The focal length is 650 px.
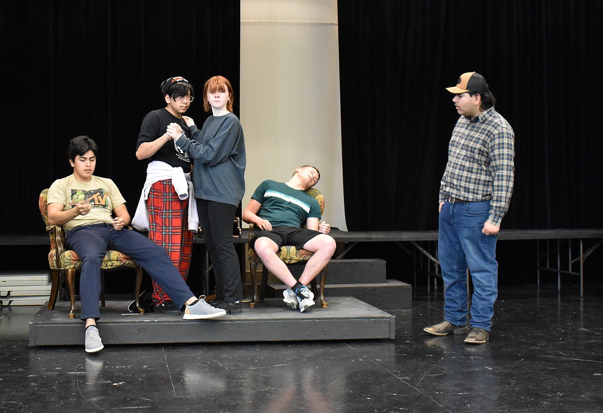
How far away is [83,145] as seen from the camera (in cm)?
368

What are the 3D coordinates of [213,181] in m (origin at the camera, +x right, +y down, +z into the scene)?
(-0.48, -0.13, 3.53)

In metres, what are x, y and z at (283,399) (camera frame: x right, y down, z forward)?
(-0.07, 0.76, 2.57)

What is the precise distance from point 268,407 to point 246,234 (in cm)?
304

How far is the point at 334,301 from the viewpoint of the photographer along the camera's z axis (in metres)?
4.14

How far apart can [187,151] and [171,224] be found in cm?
47

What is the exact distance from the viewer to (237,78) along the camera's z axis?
19.7 ft

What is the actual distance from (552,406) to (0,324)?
3510mm

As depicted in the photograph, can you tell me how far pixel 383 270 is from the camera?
5.29m

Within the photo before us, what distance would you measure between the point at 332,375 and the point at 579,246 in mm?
4644

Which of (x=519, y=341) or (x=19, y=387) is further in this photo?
(x=519, y=341)

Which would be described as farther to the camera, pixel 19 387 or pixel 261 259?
pixel 261 259

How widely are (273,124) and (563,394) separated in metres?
4.24

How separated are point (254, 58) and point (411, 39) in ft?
5.11

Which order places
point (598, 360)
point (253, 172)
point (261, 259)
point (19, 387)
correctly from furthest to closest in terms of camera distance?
point (253, 172)
point (261, 259)
point (598, 360)
point (19, 387)

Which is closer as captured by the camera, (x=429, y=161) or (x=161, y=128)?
(x=161, y=128)

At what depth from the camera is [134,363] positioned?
124 inches

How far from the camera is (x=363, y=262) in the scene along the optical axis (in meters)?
5.26

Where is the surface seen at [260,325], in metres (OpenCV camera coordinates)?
(-0.23, 0.65, 3.57)

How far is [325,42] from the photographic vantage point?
6.41 meters

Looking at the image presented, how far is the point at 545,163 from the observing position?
6613mm

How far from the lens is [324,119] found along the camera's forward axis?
6.44 meters

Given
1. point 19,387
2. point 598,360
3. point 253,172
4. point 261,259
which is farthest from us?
point 253,172
